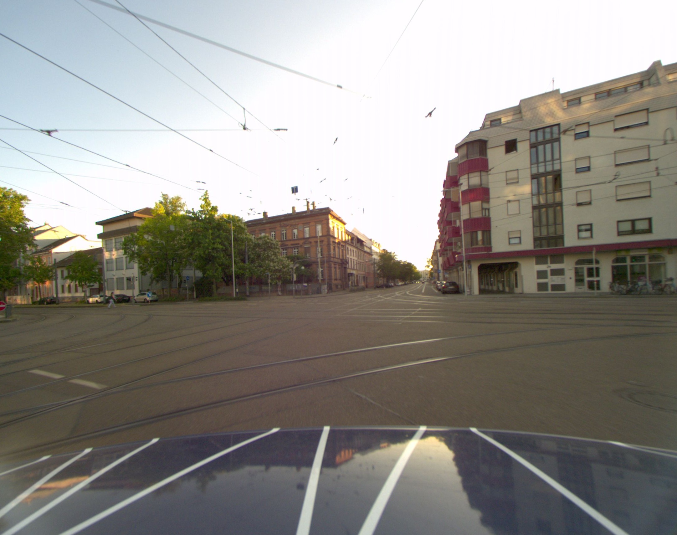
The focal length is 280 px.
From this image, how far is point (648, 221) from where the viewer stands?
76.5 ft

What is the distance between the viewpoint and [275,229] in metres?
60.6

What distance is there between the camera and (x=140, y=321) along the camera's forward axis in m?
15.4

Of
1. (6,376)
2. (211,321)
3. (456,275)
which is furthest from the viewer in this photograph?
(456,275)

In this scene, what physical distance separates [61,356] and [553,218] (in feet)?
115

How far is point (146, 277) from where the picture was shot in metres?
50.2

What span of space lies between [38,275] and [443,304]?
2906 inches

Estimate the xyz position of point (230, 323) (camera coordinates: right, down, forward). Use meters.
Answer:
(-5.08, 2.62, 13.00)

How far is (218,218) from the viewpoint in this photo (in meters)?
37.6

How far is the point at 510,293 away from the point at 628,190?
11438 millimetres

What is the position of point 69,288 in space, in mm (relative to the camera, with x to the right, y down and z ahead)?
(-58178, 4674, 58894)

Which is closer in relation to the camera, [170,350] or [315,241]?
[170,350]

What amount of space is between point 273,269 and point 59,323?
2519 centimetres

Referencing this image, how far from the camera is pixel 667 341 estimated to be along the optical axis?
272 inches

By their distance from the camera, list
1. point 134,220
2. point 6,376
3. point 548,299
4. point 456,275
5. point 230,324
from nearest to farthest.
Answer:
1. point 6,376
2. point 230,324
3. point 548,299
4. point 456,275
5. point 134,220

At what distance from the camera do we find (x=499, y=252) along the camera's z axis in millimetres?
26205

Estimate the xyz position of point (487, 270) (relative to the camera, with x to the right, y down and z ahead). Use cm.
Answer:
(2096, 58, 4148)

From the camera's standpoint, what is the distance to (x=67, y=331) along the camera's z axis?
12.2 metres

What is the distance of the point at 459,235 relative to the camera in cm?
3177

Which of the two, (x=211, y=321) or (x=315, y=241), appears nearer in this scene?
(x=211, y=321)

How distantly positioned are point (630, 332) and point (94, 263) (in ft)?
220

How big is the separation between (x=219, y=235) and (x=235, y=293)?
24.5 feet

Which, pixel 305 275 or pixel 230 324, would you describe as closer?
pixel 230 324
